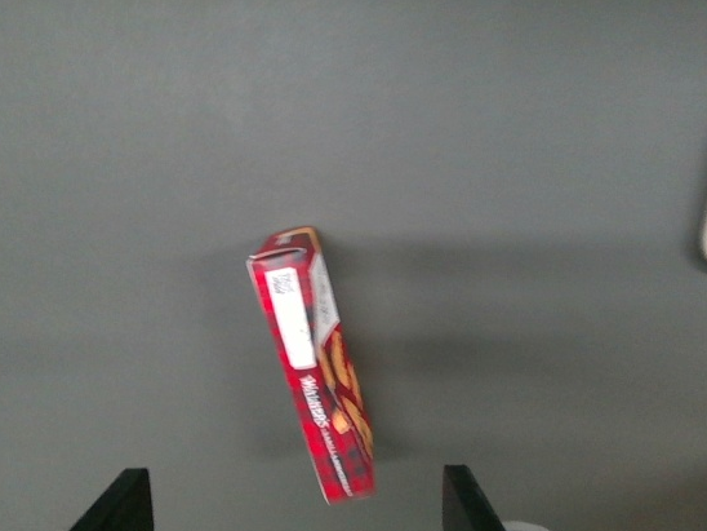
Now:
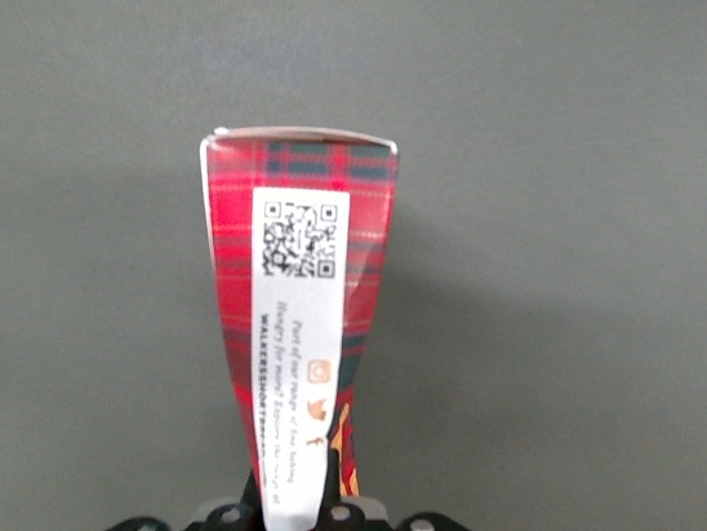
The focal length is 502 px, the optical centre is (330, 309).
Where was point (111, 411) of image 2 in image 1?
[232, 387]
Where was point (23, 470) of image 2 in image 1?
[190, 429]
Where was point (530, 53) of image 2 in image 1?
[417, 148]
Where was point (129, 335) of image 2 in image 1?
[233, 342]
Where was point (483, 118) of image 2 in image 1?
[399, 187]
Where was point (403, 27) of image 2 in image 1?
[344, 151]
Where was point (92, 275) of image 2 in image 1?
[208, 314]
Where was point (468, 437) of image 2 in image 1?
[437, 363]
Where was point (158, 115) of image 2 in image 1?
[226, 224]
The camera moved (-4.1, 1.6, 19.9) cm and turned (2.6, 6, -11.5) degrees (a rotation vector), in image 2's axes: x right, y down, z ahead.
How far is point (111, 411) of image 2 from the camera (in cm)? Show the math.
In image 1: (232, 387)
Lens distortion: small
With the camera's turn undone = (232, 387) rotated by (-2.6, -6, 11.5) degrees = (159, 386)
Shift in x = 159 - 111 = 48 px
Pixels from centre = 159 - 330 = -171 px
Depth = (focal length · move right - pixels from centre · move ahead) / shift = (502 · (-4.1) - (-171) · 19.9) / 48 = (-2058.2 - (-3402.9)) / 48 = 1344.7 / 48 = 28.0 cm
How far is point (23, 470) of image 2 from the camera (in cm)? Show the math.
In image 1: (190, 429)
Lens distortion: small
With the camera's turn undone = (190, 429) rotated by (-2.6, -6, 11.5) degrees = (105, 421)
Shift in x = 105 - 23 = 82 px
Pixels from centre = 105 - 330 = -225 px
Depth = (focal length · move right - pixels from centre · move ahead) / shift = (502 · (-4.1) - (-225) · 19.9) / 82 = (-2058.2 - (-4477.5)) / 82 = 2419.3 / 82 = 29.5 cm
